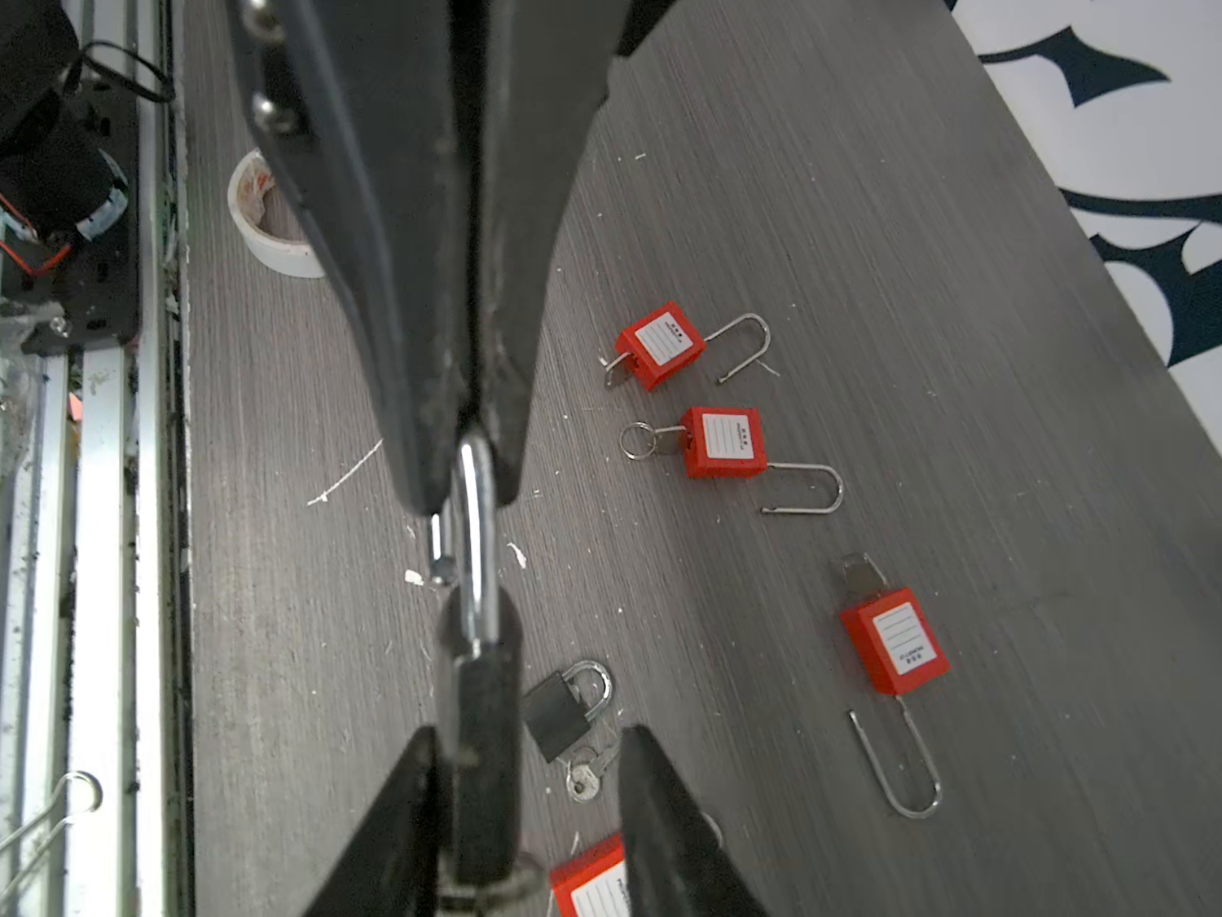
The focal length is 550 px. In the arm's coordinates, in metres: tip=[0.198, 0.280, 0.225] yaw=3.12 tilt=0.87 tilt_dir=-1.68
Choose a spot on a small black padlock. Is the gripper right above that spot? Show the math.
Small black padlock: pixel (478, 750)
Going straight down, the gripper lands at: (529, 751)
Offset right in the picture ≈ -0.009 m
Offset up in the picture ≈ 0.003 m
Picture right, in the arm's axes = (cos(yaw), sin(yaw)) = (cos(3.12), sin(3.12)) = (-1.000, 0.022)
Picture up, in the arm's axes = (-sin(yaw), cos(yaw)) = (-0.022, -1.000)
Move = offset right * picture right + offset up * picture up = -0.009 * (-1.000, 0.022) + 0.003 * (-0.022, -1.000) = (0.009, -0.003) m
New position = tip + move = (0.198, 0.280) + (0.009, -0.003) = (0.207, 0.277) m
Distance to move = sqrt(0.009^2 + (-0.003)^2) = 0.009 m
Lined up (within 0.02 m)? 0.009 < 0.02, so yes
